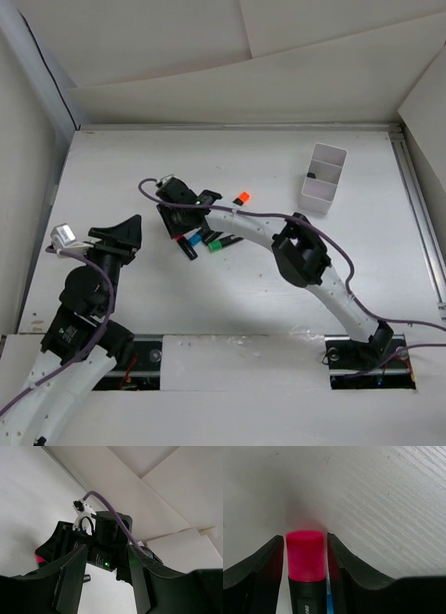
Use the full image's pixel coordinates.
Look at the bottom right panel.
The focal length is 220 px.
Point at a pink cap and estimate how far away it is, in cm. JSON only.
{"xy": [305, 556], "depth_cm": 14.7}
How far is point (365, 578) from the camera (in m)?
0.075
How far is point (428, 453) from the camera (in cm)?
13.4
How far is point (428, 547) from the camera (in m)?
0.149
